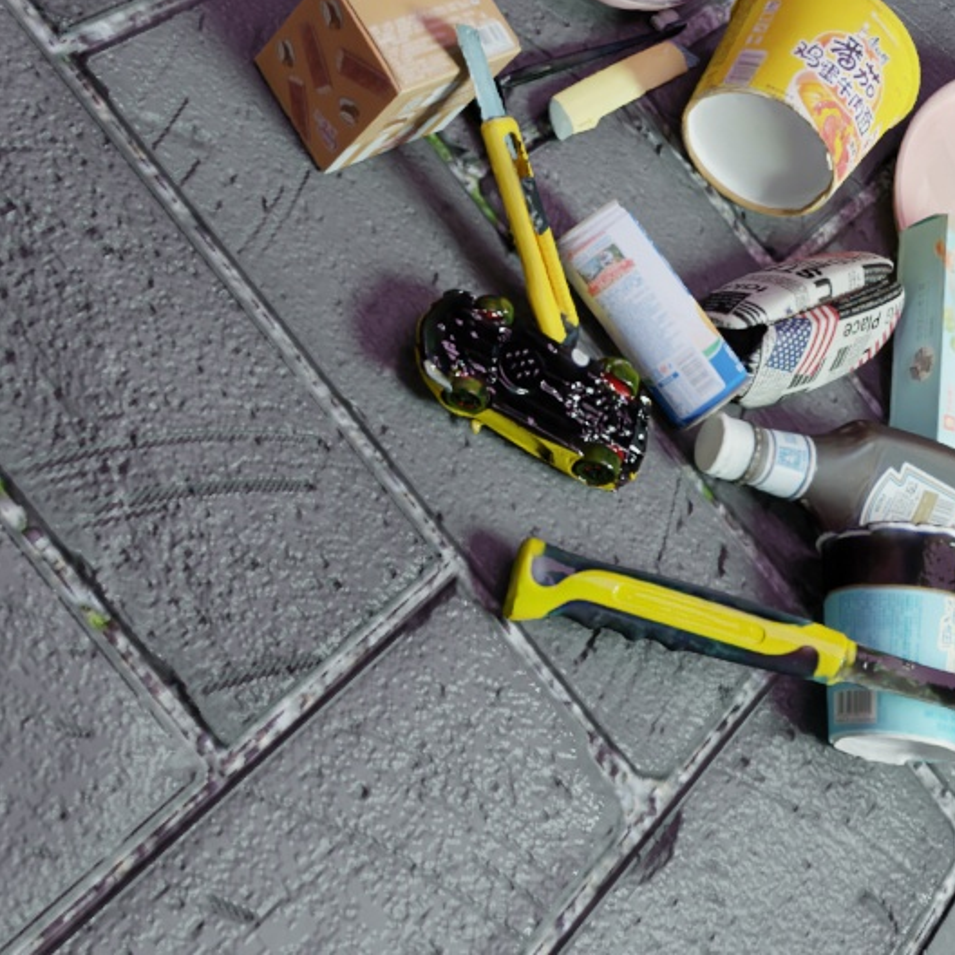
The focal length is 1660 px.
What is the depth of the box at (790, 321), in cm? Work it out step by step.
Edges: (730, 348), (903, 291)
Actual size parallel to the image plane ≈ 11.6 cm
Size in pixels = √((903 − 730)² + (348 − 291)²) = 182 px
Distance = focal length × actual size ÷ size in pixels = 1660 × 11.6 ÷ 182 = 105.8 cm
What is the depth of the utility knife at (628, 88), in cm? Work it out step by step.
Edges: (549, 126), (681, 47)
Actual size parallel to the image plane ≈ 9.9 cm
Size in pixels = √((681 − 549)² + (126 − 47)²) = 154 px
Distance = focal length × actual size ÷ size in pixels = 1660 × 9.9 ÷ 154 = 106.7 cm
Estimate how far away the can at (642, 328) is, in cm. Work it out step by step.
Edges: (580, 220), (717, 409)
Actual size parallel to the image plane ≈ 13.7 cm
Size in pixels = √((717 − 580)² + (409 − 220)²) = 233 px
Distance = focal length × actual size ÷ size in pixels = 1660 × 13.7 ÷ 233 = 97.6 cm
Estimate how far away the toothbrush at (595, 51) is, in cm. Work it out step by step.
Edges: (499, 83), (684, 18)
Actual size parallel to the image plane ≈ 12.6 cm
Size in pixels = √((684 − 499)² + (83 − 18)²) = 196 px
Distance = focal length × actual size ÷ size in pixels = 1660 × 12.6 ÷ 196 = 106.7 cm
